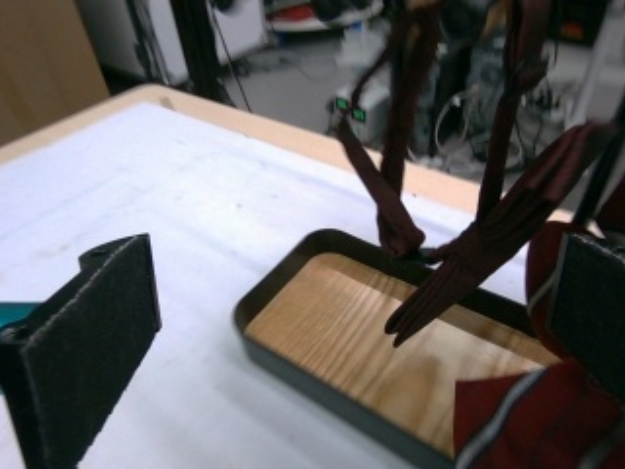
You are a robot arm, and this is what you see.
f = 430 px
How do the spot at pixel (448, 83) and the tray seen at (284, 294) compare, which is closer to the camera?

The tray seen at (284, 294) is the nearer one.

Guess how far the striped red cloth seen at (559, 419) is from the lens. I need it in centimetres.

It's about 15.9 cm away.

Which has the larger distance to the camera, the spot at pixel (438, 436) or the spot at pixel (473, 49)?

The spot at pixel (473, 49) is further away.

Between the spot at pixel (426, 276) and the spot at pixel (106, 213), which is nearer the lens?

The spot at pixel (426, 276), I think.

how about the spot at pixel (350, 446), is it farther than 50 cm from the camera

no

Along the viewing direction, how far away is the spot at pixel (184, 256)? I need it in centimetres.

About 31.9 cm.

